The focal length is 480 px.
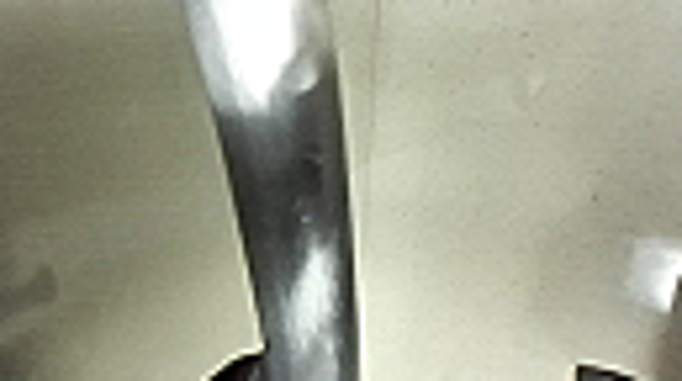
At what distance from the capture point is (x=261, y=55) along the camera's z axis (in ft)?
0.373

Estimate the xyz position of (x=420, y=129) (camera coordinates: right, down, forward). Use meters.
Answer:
(0.130, -0.100, 0.778)

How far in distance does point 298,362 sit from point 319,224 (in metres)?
0.045

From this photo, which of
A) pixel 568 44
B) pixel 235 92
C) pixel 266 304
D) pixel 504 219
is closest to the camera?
pixel 235 92

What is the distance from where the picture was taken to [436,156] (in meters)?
0.787

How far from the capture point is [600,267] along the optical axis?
30.02 inches

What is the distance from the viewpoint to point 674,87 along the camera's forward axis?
24.96 inches

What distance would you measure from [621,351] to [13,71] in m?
0.921

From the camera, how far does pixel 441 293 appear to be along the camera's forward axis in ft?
2.925

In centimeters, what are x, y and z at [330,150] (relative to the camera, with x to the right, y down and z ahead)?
(-0.3, -1.1, 13.0)

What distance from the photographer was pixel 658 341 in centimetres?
77.6

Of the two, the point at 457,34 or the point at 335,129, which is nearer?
the point at 335,129

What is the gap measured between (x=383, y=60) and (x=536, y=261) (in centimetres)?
41.7

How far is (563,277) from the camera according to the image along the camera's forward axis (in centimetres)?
79.0

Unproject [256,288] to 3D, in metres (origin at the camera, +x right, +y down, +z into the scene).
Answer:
(-0.025, 0.029, 0.142)

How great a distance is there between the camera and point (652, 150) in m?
0.671

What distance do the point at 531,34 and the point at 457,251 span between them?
1.242ft

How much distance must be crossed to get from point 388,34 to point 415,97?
4.27 inches

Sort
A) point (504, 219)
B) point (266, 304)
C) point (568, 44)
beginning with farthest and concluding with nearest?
point (504, 219) > point (568, 44) > point (266, 304)

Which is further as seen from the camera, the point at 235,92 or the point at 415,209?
the point at 415,209

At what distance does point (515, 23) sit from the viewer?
26.61 inches

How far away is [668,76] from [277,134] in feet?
2.306

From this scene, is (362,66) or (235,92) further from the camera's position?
(362,66)
